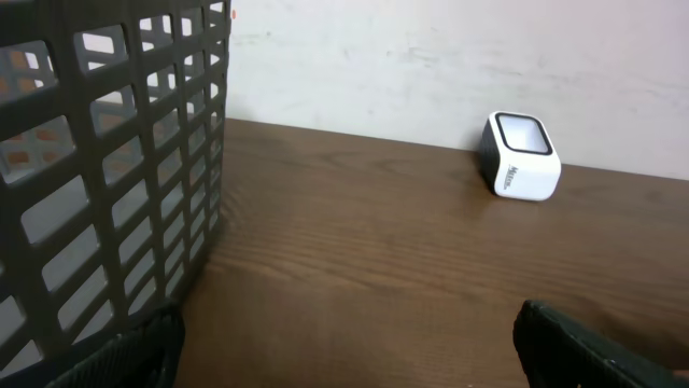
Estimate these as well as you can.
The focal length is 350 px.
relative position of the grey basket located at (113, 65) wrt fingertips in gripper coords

left: 88 millimetres, then up: 59 millimetres, then forward: 69 millimetres

